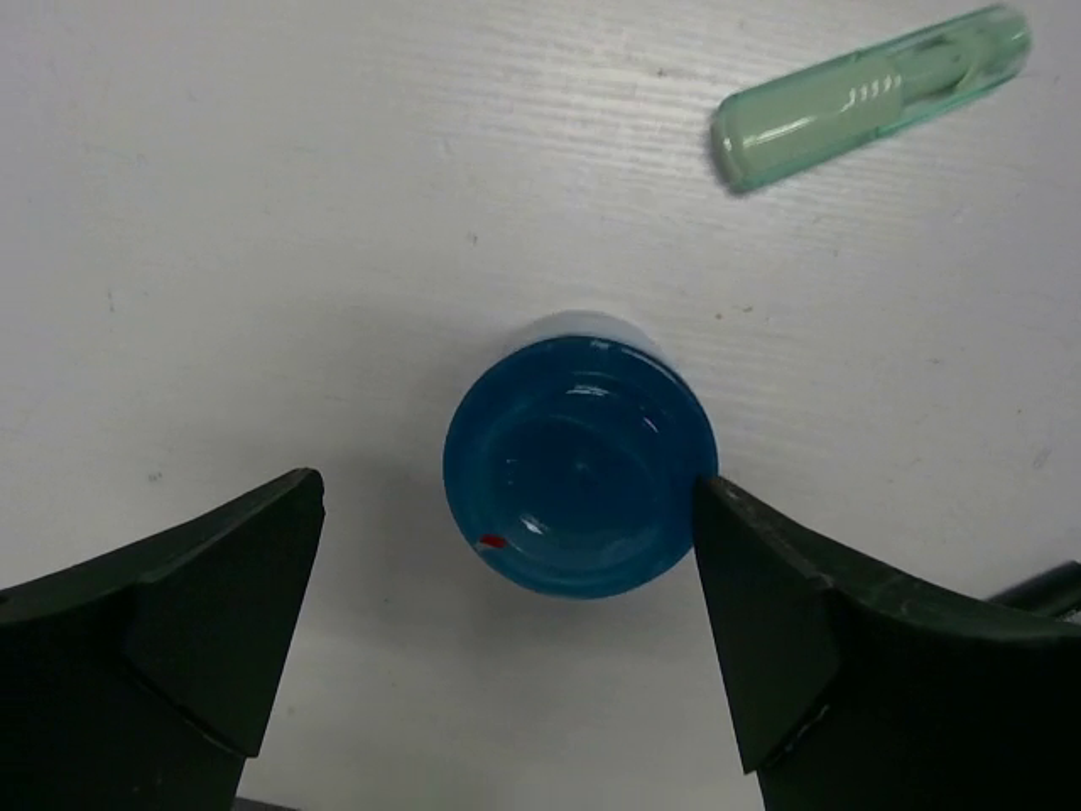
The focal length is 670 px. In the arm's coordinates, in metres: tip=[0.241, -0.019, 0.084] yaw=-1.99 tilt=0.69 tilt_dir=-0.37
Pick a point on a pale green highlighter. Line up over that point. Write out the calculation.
Pale green highlighter: at (801, 119)
Going straight down, the gripper lands at: (506, 477)
Offset right in the picture ≈ 0.078 m
Offset up in the picture ≈ 0.090 m
Picture right, in the arm's axes = (cos(yaw), sin(yaw)) = (cos(-1.99), sin(-1.99)) = (-0.407, -0.913)
Picture up, in the arm's axes = (-sin(yaw), cos(yaw)) = (0.913, -0.407)
Move = offset right × picture right + offset up × picture up = 0.078 × (-0.407, -0.913) + 0.090 × (0.913, -0.407) = (0.050, -0.108) m
Goal = tip + move = (0.241, -0.019) + (0.050, -0.108) = (0.291, -0.127) m
Length of the move = √(0.050² + (-0.108)²) = 0.119 m
Lined up already (within 0.02 m)? 0.119 ≥ 0.02, so no
